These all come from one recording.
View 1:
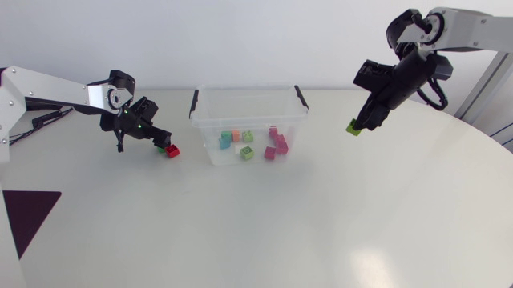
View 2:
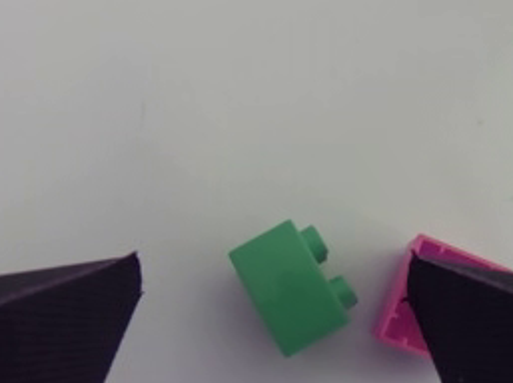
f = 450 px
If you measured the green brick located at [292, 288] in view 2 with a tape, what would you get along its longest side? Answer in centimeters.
3.3 cm
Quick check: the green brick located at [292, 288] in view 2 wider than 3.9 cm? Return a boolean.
false
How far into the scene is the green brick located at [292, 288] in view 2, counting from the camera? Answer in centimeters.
11.6 cm
